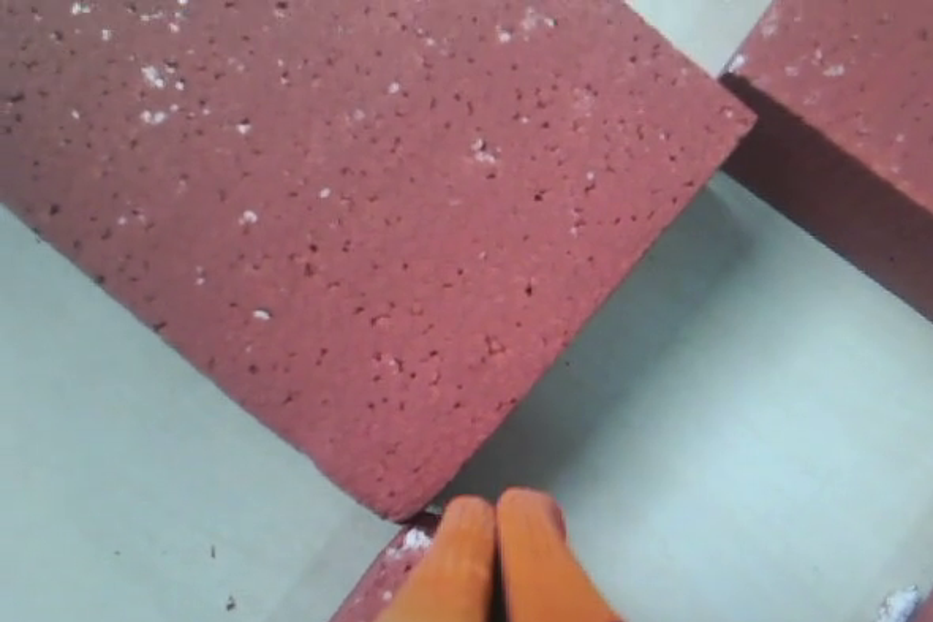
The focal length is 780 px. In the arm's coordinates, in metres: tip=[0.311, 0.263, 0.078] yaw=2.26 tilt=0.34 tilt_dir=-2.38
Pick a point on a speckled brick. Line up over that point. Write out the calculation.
Speckled brick: pixel (370, 206)
Spot straight below the gripper: (503, 459)
Error right in the image ≈ -0.028 m
Error up in the image ≈ 0.060 m
Image right, in the arm's axes = (cos(yaw), sin(yaw)) = (cos(2.26), sin(2.26)) = (-0.636, 0.772)
Image up, in the arm's axes = (-sin(yaw), cos(yaw)) = (-0.772, -0.636)
Move = error right · image right + error up · image up = -0.028 · (-0.636, 0.772) + 0.060 · (-0.772, -0.636) = (-0.029, -0.060) m
Goal = tip + move = (0.311, 0.263) + (-0.029, -0.060) = (0.282, 0.203) m
Distance to move = √((-0.029)² + (-0.060)²) = 0.067 m
Already lined up (within 0.02 m)? 0.067 ≥ 0.02, so no
